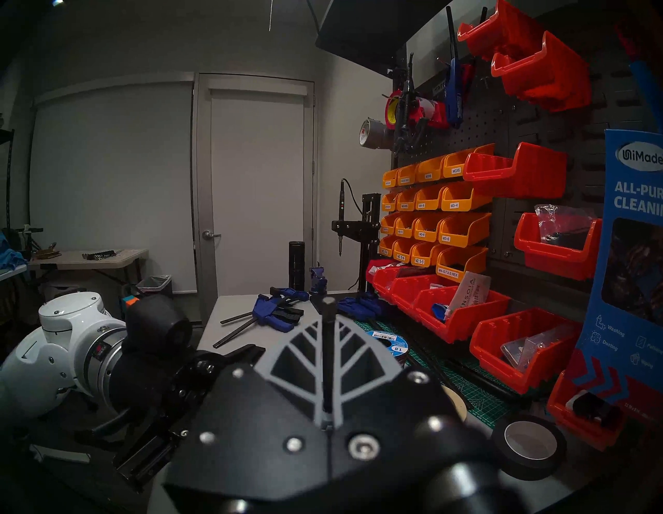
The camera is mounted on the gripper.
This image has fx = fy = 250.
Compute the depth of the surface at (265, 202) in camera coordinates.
2.34 m
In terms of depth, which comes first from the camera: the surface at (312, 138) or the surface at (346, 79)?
the surface at (346, 79)
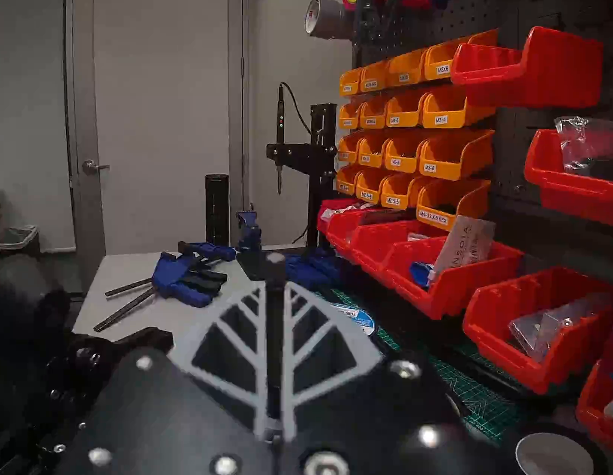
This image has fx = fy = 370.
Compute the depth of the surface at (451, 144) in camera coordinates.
0.59 m
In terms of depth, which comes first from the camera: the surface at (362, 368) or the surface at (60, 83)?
the surface at (362, 368)
